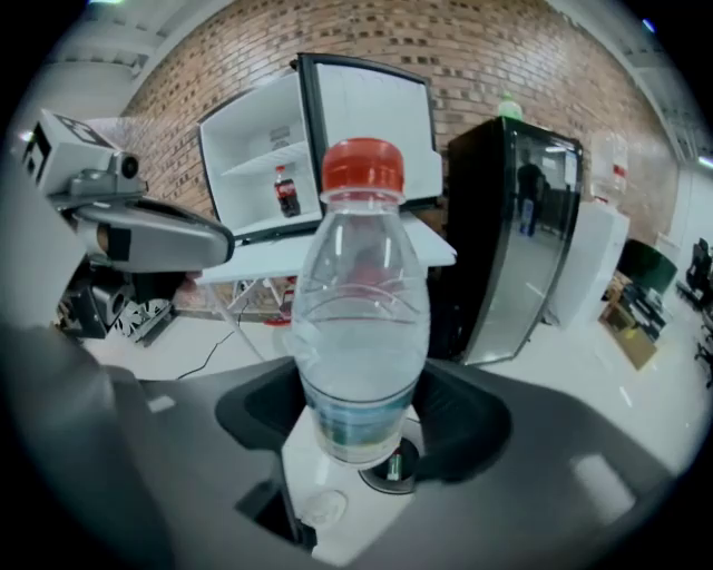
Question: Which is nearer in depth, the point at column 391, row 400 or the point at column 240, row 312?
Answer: The point at column 391, row 400.

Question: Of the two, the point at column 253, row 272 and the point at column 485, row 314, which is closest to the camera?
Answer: The point at column 253, row 272.

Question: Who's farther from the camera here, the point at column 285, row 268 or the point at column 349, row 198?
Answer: The point at column 285, row 268.

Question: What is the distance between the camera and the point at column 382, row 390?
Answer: Approximately 0.058 m.

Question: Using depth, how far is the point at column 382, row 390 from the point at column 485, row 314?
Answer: Approximately 0.669 m.

